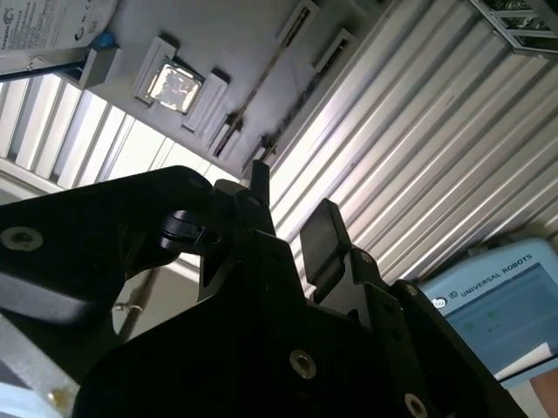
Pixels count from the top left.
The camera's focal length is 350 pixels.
Operator: Range to the spot at [473, 367]?
Robot: Approx. 8.5 centimeters
Operator: Range to the spot at [214, 229]?
Robot: Approx. 10.3 centimeters
Operator: Range to the spot at [425, 117]?
Robot: Approx. 31.0 centimeters
Operator: Range to the spot at [278, 189]?
Robot: Approx. 34.7 centimeters
Operator: Range to the spot at [227, 250]?
Robot: Approx. 10.7 centimeters
Operator: Range to the spot at [391, 310]?
Robot: Approx. 9.1 centimeters
